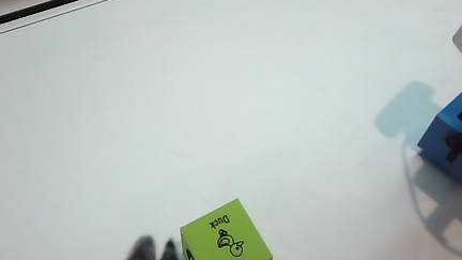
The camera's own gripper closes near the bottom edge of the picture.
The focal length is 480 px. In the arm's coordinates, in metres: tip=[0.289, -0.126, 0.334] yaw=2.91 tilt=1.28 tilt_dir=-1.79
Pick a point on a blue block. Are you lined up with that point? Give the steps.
Blue block: at (456, 131)
Spot straight below the gripper: below the picture
Error right in the picture ≈ 0.210 m
Error up in the picture ≈ 0.213 m
Picture right, in the arm's axes = (cos(yaw), sin(yaw)) = (cos(2.91), sin(2.91)) = (-0.973, 0.230)
Picture up, in the arm's axes = (-sin(yaw), cos(yaw)) = (-0.230, -0.973)
Move = error right * picture right + error up * picture up = 0.210 * (-0.973, 0.230) + 0.213 * (-0.230, -0.973) = (-0.253, -0.159) m
Goal = tip + move = (0.289, -0.126) + (-0.253, -0.159) = (0.036, -0.285) m
Length of the move = sqrt((-0.253)^2 + (-0.159)^2) = 0.299 m
Lined up (within 0.02 m)? 0.299 >= 0.02, so no
